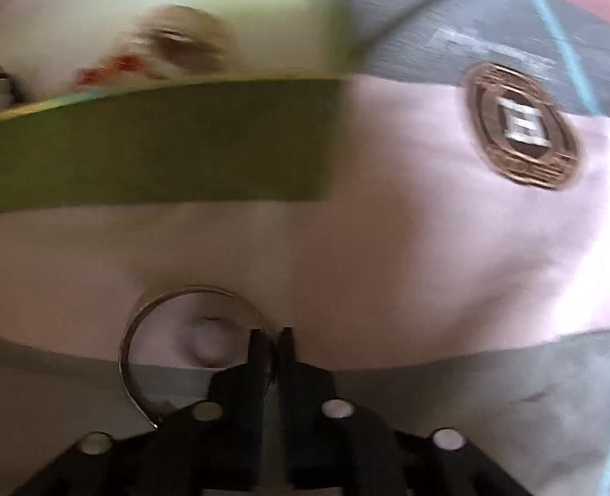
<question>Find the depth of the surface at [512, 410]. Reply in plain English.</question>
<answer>The camera depth at the surface at [512, 410] is 12.9 cm.</answer>
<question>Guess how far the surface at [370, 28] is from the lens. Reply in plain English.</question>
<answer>The surface at [370, 28] has a depth from the camera of 17.4 cm.</answer>
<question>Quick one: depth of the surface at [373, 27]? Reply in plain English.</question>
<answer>The range from the camera to the surface at [373, 27] is 17.4 cm.</answer>
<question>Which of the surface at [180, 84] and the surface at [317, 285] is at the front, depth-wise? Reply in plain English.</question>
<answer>Out of the surface at [180, 84] and the surface at [317, 285], closest to the camera is the surface at [180, 84].</answer>
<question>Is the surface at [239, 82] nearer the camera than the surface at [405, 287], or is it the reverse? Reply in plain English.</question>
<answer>Checking the surface at [239, 82] against the surface at [405, 287], the one with less depth is the surface at [239, 82].</answer>
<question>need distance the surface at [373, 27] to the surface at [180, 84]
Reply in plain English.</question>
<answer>The actual distance between the surface at [373, 27] and the surface at [180, 84] is close to 15.0 cm.</answer>
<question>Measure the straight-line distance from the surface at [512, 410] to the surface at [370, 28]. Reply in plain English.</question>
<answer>The distance from the surface at [512, 410] to the surface at [370, 28] is 20.5 cm.</answer>
